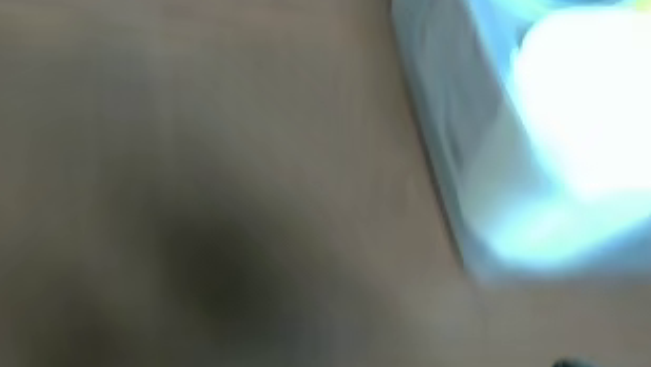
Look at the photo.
- Depth reading at the spot at 643,39?
- Around 26.7 centimetres.
- Compute the depth of the spot at 333,66 in camera coordinates.
- Around 35.2 centimetres.
- Which has the larger depth value, the spot at 232,34 or the spot at 64,192?
- The spot at 232,34.
- Which one is more distant from the lens: the spot at 152,148 or the spot at 593,51?
- The spot at 152,148.
- How far apart, point to point, are the spot at 152,148 and the spot at 333,66?
- Around 10.4 centimetres.
- distance the spot at 643,39 and the spot at 173,180
- Around 19.0 centimetres.
- how far away is the spot at 173,180 from the camera in this shot
- Around 30.1 centimetres.
